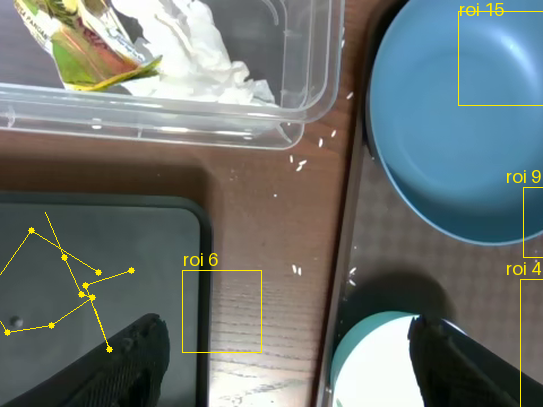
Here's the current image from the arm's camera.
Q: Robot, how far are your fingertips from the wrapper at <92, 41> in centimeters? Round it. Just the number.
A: 21
